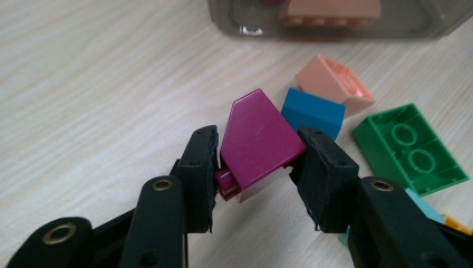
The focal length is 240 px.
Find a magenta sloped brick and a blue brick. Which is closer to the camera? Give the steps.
Magenta sloped brick: at (257, 141), depth ≈ 9.4 cm
Blue brick: at (312, 112), depth ≈ 12.7 cm
Depths: 9.4 < 12.7
Answer: magenta sloped brick
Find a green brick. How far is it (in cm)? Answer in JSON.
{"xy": [408, 149], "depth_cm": 13.6}
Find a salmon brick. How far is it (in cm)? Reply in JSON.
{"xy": [336, 84], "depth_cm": 13.2}
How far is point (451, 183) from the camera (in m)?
0.12
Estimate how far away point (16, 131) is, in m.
0.15
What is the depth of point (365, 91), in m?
0.15
